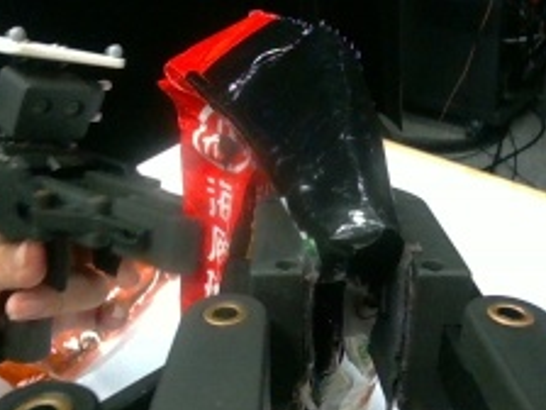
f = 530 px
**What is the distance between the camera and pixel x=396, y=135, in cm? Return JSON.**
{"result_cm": 170.8}

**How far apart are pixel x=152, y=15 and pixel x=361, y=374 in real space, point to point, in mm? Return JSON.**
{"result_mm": 1330}

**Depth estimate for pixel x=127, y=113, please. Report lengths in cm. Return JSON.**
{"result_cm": 133.4}

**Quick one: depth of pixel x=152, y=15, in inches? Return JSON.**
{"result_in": 51.1}

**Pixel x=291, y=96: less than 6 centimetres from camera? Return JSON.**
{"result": false}

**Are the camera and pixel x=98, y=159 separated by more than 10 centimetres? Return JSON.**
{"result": true}

